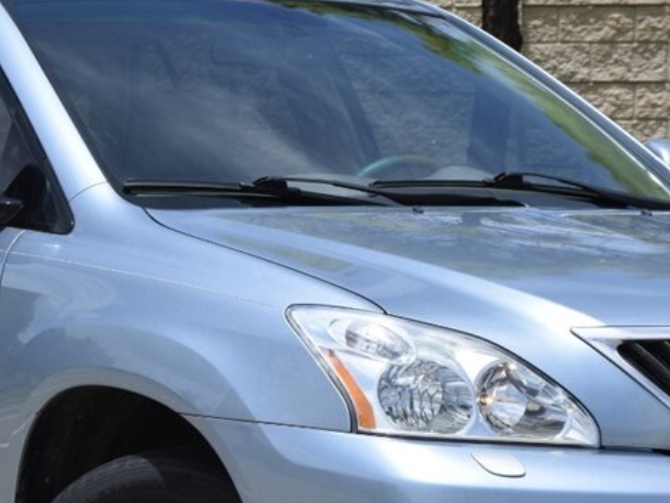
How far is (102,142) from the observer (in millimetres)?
5302

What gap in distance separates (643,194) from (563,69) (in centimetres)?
1167

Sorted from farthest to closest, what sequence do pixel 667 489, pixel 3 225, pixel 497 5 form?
1. pixel 497 5
2. pixel 3 225
3. pixel 667 489

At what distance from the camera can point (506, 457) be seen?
440cm

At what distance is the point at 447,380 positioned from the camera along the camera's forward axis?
446cm

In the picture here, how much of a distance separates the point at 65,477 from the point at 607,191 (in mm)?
1444

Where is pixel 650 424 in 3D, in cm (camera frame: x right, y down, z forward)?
(55, 30, 446)

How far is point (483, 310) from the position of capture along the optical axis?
4.54 meters

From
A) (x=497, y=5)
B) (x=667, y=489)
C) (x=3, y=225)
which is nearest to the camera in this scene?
(x=667, y=489)

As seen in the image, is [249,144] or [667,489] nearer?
[667,489]

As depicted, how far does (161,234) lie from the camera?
16.3 ft

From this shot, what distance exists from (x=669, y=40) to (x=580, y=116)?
11424 mm

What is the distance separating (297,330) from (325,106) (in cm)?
121

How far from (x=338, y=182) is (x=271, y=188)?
17cm

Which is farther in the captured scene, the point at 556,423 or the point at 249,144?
the point at 249,144

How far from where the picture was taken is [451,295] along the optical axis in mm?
4584

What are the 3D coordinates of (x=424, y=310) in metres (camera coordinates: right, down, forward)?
(0.16, 0.11, 4.55)

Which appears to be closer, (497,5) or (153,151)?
(153,151)

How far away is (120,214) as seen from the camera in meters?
5.06

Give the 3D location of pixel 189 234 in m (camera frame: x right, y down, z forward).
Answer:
(-0.28, -0.03, 4.94)

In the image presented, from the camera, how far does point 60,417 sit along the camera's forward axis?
5093mm

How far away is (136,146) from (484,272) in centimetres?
97

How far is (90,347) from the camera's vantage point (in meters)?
4.90
